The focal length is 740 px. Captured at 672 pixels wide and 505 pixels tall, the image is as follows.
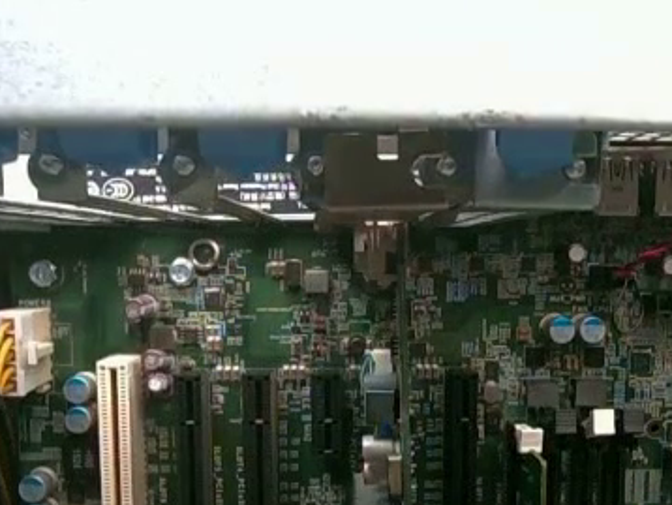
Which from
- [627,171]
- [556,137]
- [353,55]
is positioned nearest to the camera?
[353,55]

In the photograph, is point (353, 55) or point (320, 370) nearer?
point (353, 55)

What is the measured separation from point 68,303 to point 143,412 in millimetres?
40

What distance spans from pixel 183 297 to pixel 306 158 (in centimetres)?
12.3

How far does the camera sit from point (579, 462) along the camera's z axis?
0.722 ft

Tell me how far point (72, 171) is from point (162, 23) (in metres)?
0.049

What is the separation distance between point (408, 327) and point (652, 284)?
77mm

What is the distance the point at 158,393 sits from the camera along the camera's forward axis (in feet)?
0.722

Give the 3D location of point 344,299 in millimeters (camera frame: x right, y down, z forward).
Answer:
(3, 15, 227)

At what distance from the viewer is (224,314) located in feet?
0.746

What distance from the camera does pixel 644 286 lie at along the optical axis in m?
0.222

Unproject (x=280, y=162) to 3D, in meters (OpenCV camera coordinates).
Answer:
(-0.008, -0.013, 0.112)

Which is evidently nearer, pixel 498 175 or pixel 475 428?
pixel 498 175

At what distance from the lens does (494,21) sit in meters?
0.076

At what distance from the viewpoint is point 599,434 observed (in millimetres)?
207

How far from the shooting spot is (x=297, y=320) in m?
0.227

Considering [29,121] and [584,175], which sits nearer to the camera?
[29,121]

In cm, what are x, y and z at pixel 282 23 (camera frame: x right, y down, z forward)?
(-0.5, -2.3, 7.6)

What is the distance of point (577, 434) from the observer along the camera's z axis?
212 millimetres

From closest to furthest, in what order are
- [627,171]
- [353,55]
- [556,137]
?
[353,55] < [556,137] < [627,171]

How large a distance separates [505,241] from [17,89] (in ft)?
0.561

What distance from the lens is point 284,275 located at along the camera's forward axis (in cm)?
22.7

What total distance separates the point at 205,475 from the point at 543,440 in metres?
0.103
